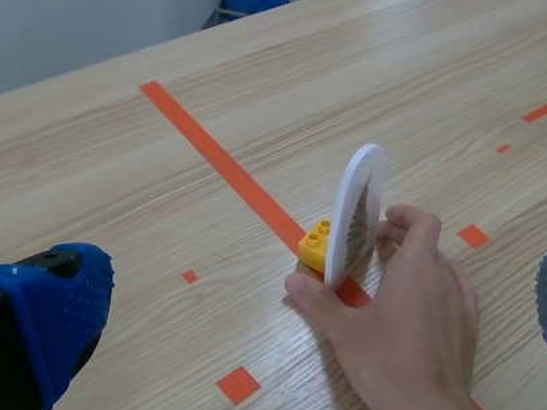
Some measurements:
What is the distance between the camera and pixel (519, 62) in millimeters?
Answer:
596 mm.
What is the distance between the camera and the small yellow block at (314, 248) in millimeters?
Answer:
370 mm.
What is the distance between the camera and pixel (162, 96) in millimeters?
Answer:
531 mm.
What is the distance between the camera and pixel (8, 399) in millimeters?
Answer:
83 mm.
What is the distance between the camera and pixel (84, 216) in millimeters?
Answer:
416 mm.
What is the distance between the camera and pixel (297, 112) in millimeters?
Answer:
518 mm.
